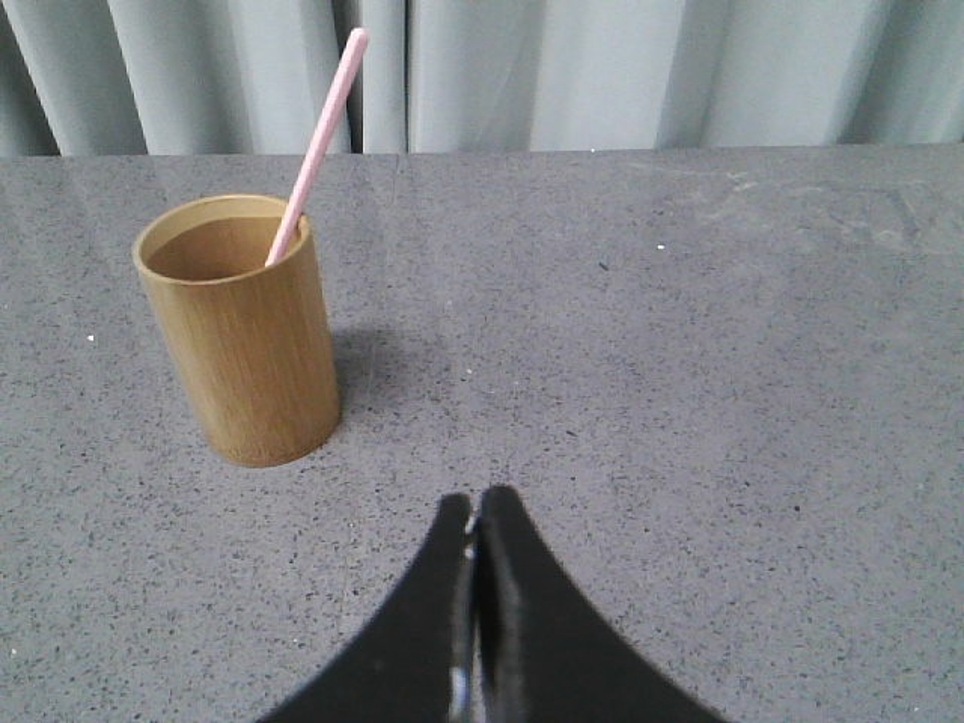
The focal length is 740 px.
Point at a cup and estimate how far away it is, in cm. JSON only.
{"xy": [243, 323], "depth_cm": 34.5}
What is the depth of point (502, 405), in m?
0.451
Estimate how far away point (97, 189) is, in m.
0.648
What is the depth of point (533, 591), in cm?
8.3
